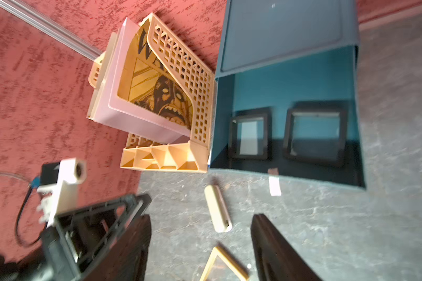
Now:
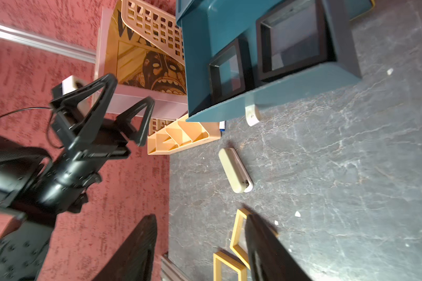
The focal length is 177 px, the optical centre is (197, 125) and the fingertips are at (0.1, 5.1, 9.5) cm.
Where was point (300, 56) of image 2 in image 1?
[320, 154]
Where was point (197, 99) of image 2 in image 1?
[217, 150]
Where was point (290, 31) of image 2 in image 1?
[311, 128]
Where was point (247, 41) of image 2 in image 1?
[271, 116]
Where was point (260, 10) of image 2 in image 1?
[289, 98]
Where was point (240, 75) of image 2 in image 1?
[263, 143]
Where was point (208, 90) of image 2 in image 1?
[227, 143]
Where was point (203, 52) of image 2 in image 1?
[228, 107]
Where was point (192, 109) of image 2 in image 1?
[214, 161]
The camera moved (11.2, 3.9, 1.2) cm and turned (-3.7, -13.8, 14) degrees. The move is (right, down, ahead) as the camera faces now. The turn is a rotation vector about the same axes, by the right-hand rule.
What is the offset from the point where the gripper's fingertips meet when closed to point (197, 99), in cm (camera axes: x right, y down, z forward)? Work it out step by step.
Same point in image 1: (217, 150)
Lens distortion: small
Corrected for the turn = (217, 150) rotated by (3.7, 13.8, -14) degrees = (266, 128)
Disparity in x = 266 − 197 = 69 px
Pixels from centre = 266 − 197 = 69 px
Depth = (focal length × move right − pixels from centre × move ahead) ÷ disparity = (177 × 11.2 − 69 × 1.2) ÷ 69 = (1982.4 − 82.8) ÷ 69 = 1899.6 ÷ 69 = 27.5 cm
Right of the camera ≈ -0.1 cm
Down from the camera ≈ -3.7 cm
Offset = (right, down, depth) − fingertips = (-0.1, -3.7, 27.5) − (0.1, 5.1, 9.5) = (-0.2, -8.8, 18.0) cm
Would closing now pinch that exact spot? no
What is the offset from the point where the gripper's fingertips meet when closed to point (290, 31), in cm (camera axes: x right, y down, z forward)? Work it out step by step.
Same point in image 1: (311, 128)
Lens distortion: small
Corrected for the turn = (311, 128) rotated by (3.7, 13.8, -14) degrees = (380, 76)
Disparity in x = 380 − 290 = 90 px
Pixels from centre = 380 − 197 = 183 px
Depth = (focal length × move right − pixels from centre × move ahead) ÷ disparity = (177 × 11.2 − 183 × 1.2) ÷ 90 = (1982.4 − 219.6) ÷ 90 = 1762.8 ÷ 90 = 19.6 cm
Right of the camera ≈ 10.3 cm
Down from the camera ≈ -9.7 cm
Offset = (right, down, depth) − fingertips = (10.3, -9.7, 19.6) − (0.1, 5.1, 9.5) = (10.2, -14.8, 10.1) cm
Would closing now pinch that exact spot? no
